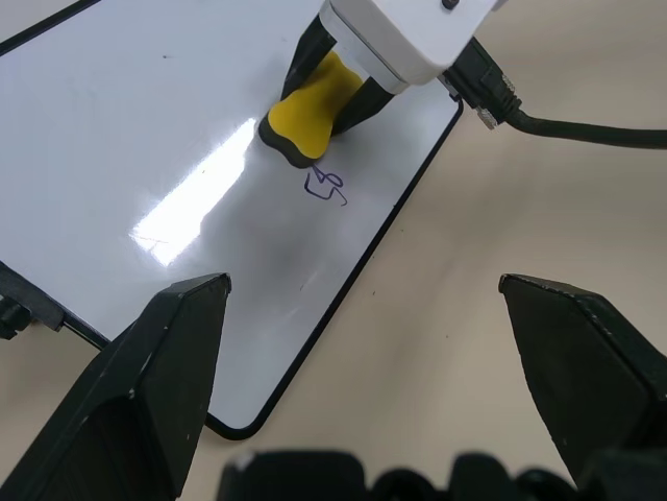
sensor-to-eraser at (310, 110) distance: 20.3 centimeters
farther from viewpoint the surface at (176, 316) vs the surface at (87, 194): The surface at (87, 194)
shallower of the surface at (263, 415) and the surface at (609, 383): The surface at (609, 383)
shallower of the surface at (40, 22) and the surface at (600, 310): The surface at (600, 310)
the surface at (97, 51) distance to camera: 17.5 centimeters
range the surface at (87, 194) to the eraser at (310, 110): 10.7 centimeters
